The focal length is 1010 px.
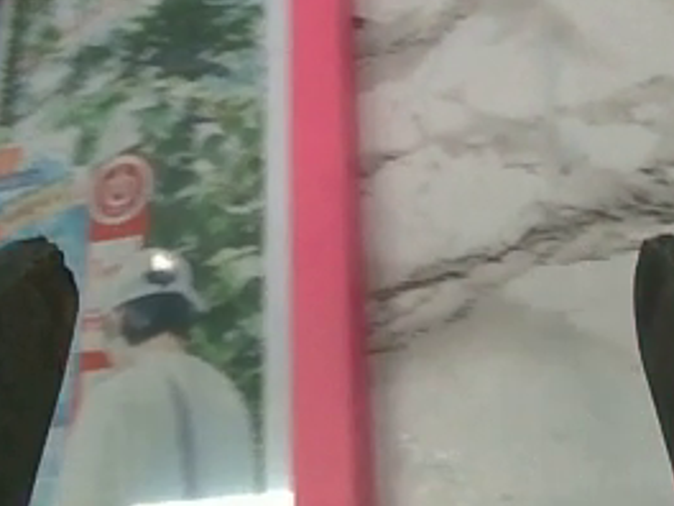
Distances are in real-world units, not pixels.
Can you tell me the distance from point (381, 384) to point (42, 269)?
8.14 inches

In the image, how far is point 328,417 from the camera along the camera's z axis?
0.32 metres

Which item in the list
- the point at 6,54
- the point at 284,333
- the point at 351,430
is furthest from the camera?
the point at 6,54

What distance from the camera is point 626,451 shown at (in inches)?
11.86

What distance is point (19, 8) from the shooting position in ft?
1.47

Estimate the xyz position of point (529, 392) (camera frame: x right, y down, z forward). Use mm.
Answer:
(60, 43, 317)

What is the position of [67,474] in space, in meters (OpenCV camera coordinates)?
(-0.093, 0.076, 0.365)

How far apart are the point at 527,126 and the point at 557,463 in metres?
0.11

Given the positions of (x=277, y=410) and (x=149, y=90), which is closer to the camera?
(x=277, y=410)

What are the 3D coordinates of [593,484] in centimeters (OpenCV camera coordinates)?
(7.6, 6.8, 30.2)

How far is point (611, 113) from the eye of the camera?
1.098 ft

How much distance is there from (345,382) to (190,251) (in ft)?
0.28

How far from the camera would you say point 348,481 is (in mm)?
311

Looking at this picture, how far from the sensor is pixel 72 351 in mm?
377

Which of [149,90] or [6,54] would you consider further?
[6,54]

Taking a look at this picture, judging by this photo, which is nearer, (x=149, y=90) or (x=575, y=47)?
(x=575, y=47)

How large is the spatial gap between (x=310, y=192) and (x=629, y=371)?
12.1 cm

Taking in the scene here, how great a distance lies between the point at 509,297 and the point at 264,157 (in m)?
0.10

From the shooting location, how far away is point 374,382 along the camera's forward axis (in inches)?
13.31

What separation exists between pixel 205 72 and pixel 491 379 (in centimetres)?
16.6

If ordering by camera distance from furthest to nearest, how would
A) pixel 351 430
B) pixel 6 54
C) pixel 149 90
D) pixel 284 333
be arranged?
1. pixel 6 54
2. pixel 149 90
3. pixel 284 333
4. pixel 351 430

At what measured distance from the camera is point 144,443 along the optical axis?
13.95 inches

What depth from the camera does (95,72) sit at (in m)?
0.42
